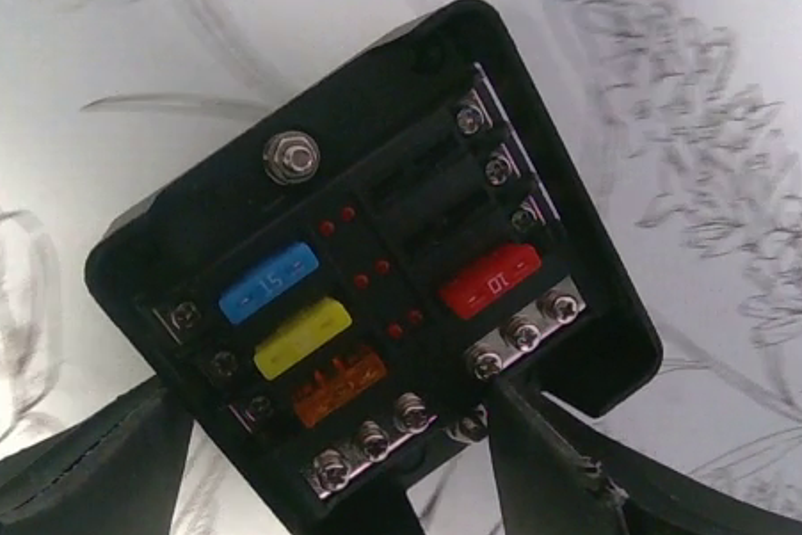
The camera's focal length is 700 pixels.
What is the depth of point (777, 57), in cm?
17.5
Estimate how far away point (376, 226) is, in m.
0.131
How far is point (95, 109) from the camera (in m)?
0.141
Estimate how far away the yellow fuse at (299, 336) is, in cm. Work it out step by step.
Real size: about 1.9 cm
Edge pixels: (256, 366), (343, 307)
Size in pixels = sqrt((343 - 256)^2 + (366 - 307)^2) = 105 px
Depth = focal length * real size / size in pixels = 700 * 1.9 / 105 = 12.7 cm
